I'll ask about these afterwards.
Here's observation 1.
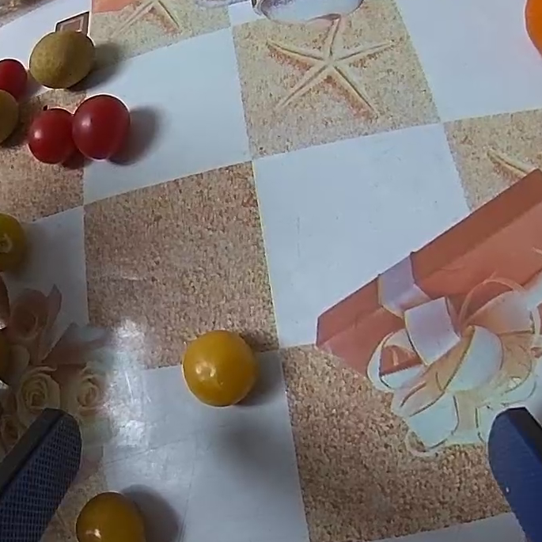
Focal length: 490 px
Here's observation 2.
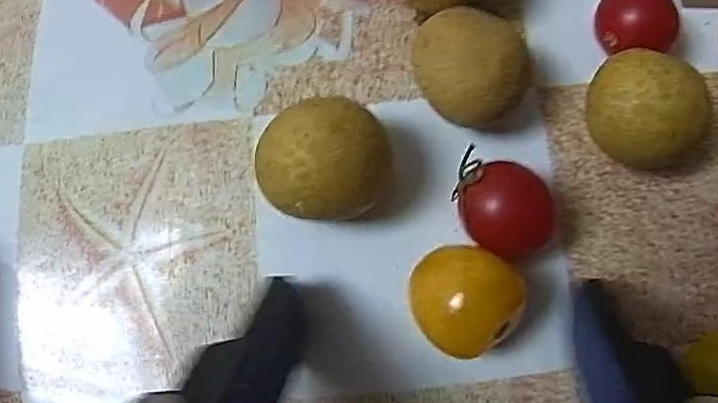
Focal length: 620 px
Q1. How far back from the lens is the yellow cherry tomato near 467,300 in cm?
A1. about 10.8 centimeters

